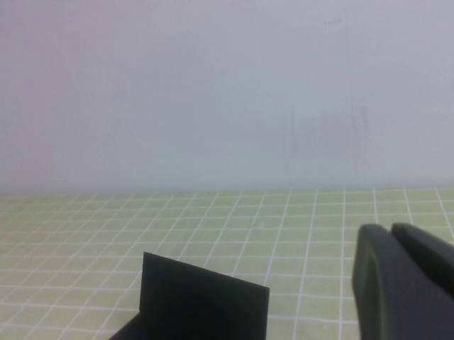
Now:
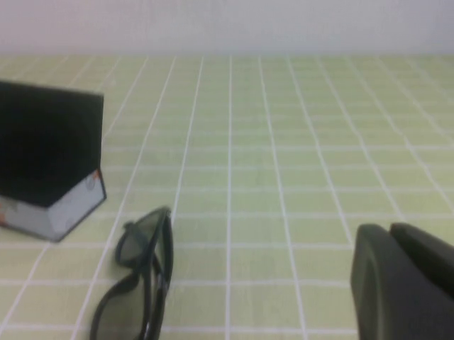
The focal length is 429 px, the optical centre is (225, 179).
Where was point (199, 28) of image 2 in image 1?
[342, 172]
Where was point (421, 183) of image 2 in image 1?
out of view
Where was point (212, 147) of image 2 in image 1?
hidden
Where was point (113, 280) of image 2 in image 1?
out of view
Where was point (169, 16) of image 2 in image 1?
[312, 163]
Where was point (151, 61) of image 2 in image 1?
[296, 206]
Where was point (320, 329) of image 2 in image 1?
out of view
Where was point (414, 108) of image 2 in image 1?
out of view
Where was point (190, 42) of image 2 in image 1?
[332, 184]
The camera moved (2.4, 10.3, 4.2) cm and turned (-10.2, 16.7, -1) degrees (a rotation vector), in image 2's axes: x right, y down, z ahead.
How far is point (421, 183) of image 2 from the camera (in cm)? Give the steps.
Same point in image 1: out of view, so can't triangulate
Depth ≈ 39.9 cm
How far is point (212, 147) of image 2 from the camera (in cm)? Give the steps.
Same point in image 1: hidden, so can't triangulate
Depth ≈ 46.2 cm
